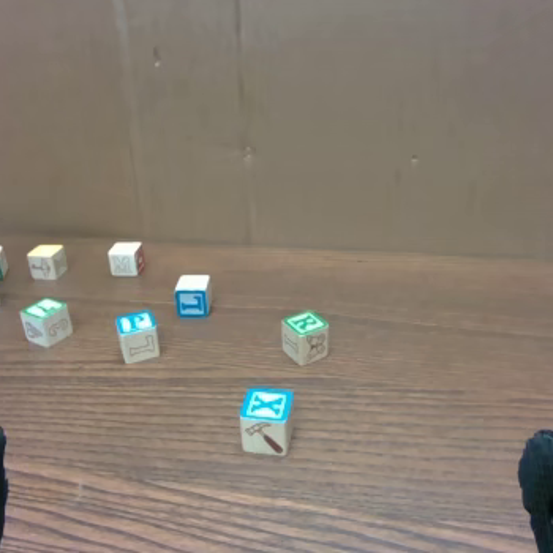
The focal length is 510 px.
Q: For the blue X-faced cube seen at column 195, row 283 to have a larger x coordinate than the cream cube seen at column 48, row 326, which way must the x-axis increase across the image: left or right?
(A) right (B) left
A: A
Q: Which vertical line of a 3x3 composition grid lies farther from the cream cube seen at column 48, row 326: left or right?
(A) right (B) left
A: A
